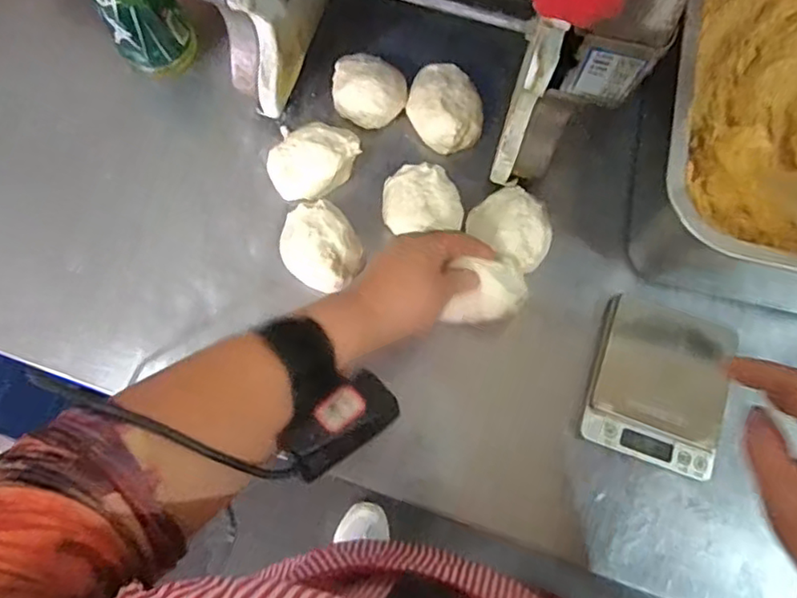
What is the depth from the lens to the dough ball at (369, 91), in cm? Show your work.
Edge pixels: (367, 54), (368, 130)
Physical size across the view ≈ 7.1 cm
Apparent size = √((368 - 367)² + (130 - 54)²) = 76 px
Focal length ≈ 630 px
Depth = focal length × physical size / apparent size = 630 × 7.1 / 76 = 58.9 cm
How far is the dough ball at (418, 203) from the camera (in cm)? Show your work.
Edge pixels: (381, 208), (464, 209)
Physical size across the view ≈ 7.3 cm
Apparent size = √((464 - 381)² + (209 - 208)²) = 83 px
Depth = focal length × physical size / apparent size = 630 × 7.3 / 83 = 55.4 cm
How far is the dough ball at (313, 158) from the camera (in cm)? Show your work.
Edge pixels: (267, 153), (360, 153)
Physical size across the view ≈ 8.3 cm
Apparent size = 360 - 267 = 93 px
Depth = focal length × physical size / apparent size = 630 × 8.3 / 93 = 56.2 cm
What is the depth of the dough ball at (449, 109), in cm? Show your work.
Edge pixels: (444, 63), (444, 155)
Physical size across the view ≈ 8.6 cm
Apparent size = 155 - 63 = 92 px
Depth = focal length × physical size / apparent size = 630 × 8.6 / 92 = 58.9 cm
